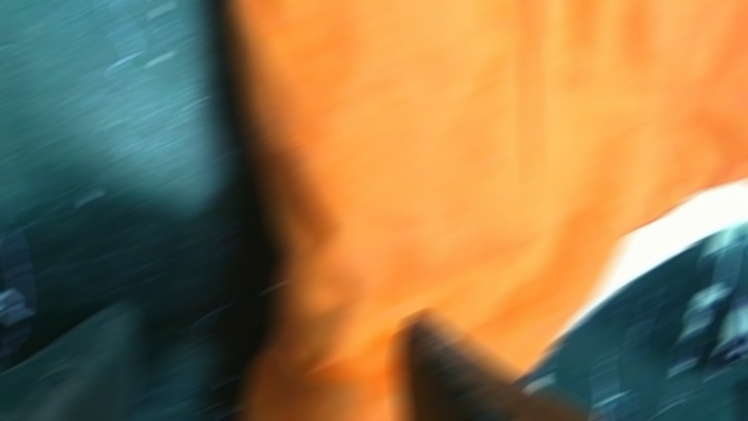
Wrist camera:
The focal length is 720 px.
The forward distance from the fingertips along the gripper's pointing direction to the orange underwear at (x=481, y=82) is 2.1 inches.
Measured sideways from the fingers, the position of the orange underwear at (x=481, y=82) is 2.0 inches right.
